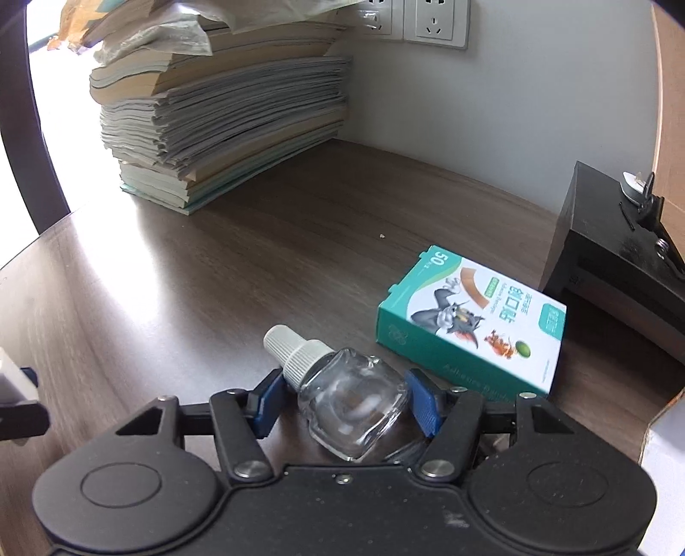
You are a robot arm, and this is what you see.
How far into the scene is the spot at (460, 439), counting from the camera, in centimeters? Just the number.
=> 6.6
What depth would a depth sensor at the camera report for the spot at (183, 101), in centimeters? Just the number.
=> 22.2
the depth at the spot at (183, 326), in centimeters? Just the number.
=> 19.5
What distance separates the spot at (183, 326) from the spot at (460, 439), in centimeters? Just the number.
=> 18.7
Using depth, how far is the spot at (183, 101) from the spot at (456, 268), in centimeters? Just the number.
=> 27.0
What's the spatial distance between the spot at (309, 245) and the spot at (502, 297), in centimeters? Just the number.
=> 15.3
